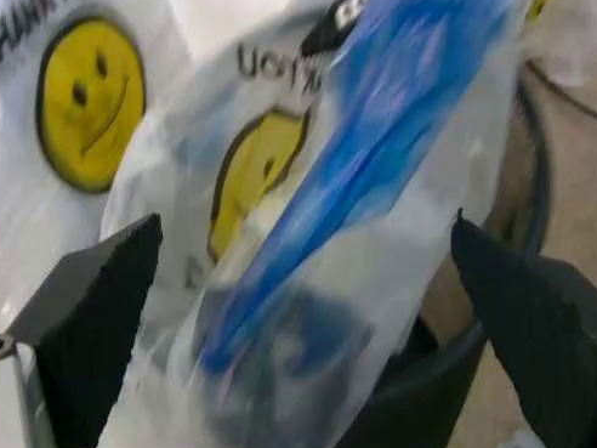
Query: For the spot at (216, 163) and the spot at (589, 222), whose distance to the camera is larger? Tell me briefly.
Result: I'd go with the spot at (589, 222).
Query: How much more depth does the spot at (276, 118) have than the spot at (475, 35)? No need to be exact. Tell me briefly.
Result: That's about 140 mm.
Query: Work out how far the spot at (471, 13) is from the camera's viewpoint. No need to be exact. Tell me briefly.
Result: Its depth is about 147 mm.
